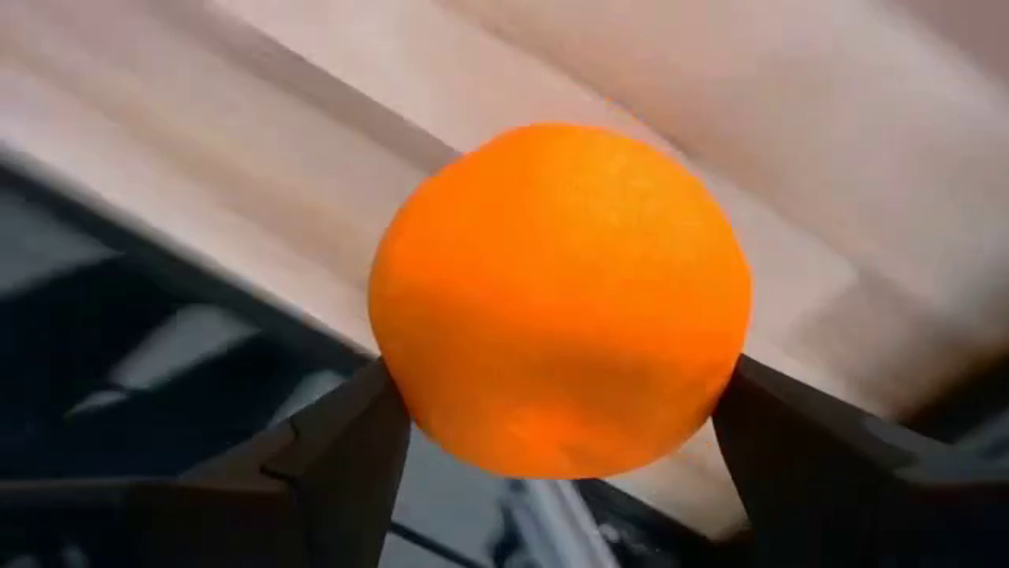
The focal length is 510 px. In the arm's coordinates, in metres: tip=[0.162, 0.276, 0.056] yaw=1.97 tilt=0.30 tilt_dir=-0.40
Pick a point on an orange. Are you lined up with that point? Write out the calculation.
Orange: pixel (560, 300)
Going straight down, the gripper lands at: (564, 369)
Error right in the picture ≈ 0.000 m
Error up in the picture ≈ 0.028 m
Picture right, in the arm's axes = (cos(yaw), sin(yaw)) = (cos(1.97), sin(1.97)) = (-0.389, 0.921)
Picture up, in the arm's axes = (-sin(yaw), cos(yaw)) = (-0.921, -0.389)
Move = error right * picture right + error up * picture up = 0.000 * (-0.389, 0.921) + 0.028 * (-0.921, -0.389) = (-0.026, -0.011) m
New position = tip + move = (0.162, 0.276) + (-0.026, -0.011) = (0.136, 0.265) m
Distance to move = sqrt((-0.026)^2 + (-0.011)^2) = 0.028 m
Lined up (within 0.02 m)? 0.028 >= 0.02, so no
